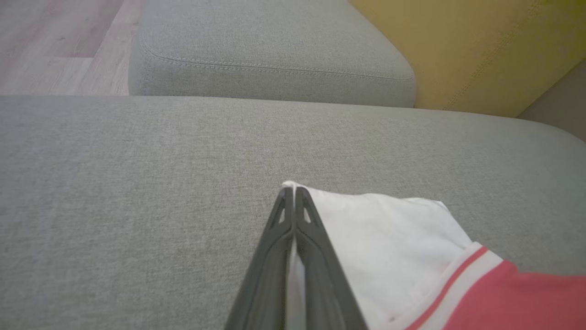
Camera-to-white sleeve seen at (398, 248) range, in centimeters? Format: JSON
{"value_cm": 13.8}
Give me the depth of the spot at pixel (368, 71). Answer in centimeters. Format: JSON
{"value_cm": 42.0}
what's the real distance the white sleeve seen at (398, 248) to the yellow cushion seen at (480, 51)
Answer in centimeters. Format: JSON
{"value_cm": 49.8}
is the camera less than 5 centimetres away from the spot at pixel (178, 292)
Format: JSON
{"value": false}
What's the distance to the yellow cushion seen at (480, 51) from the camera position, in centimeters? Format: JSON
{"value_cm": 41.4}
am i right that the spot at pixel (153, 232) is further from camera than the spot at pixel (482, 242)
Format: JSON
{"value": false}
